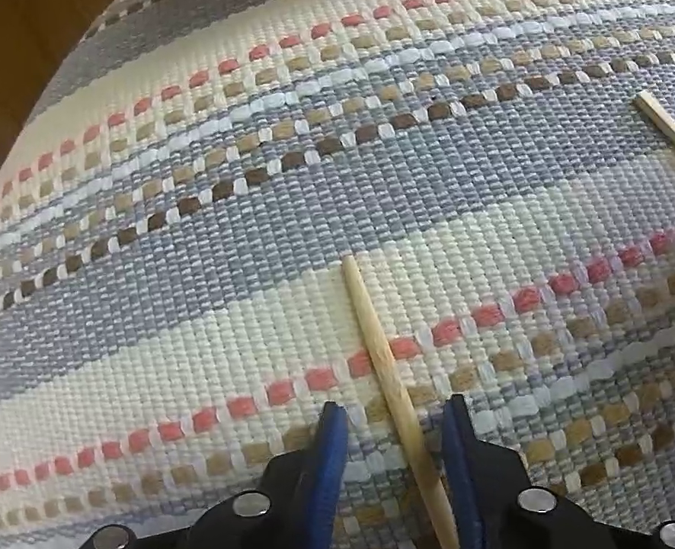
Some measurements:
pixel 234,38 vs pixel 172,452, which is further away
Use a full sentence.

As for pixel 234,38 and pixel 172,452, the farther away is pixel 234,38.

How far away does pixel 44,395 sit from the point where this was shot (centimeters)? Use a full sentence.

Relative to the camera, pixel 44,395 sits at a depth of 14.6 cm.

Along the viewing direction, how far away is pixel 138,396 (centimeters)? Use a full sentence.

Seen from the camera, pixel 138,396 lies at a depth of 14.0 cm.

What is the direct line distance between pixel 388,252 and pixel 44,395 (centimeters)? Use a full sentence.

In the real scene, pixel 388,252 and pixel 44,395 are separated by 13.5 cm, point to point.

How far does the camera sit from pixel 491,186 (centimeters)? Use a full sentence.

As far as I can tell, pixel 491,186 is 14.0 cm from the camera.

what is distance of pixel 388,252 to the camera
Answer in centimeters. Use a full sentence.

The distance between the lens and pixel 388,252 is 13.9 cm.

